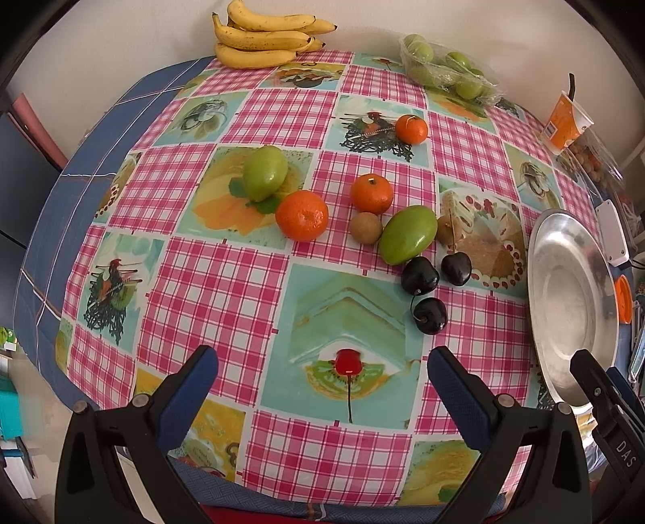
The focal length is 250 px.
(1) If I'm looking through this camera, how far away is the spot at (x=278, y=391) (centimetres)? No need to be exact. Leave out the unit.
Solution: 17
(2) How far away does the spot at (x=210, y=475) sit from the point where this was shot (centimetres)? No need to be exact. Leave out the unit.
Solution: 14
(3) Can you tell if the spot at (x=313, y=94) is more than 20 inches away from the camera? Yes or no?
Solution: no
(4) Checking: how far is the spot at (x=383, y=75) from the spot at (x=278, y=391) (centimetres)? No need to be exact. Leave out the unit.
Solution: 45
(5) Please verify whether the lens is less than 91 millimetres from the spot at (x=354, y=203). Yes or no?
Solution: no
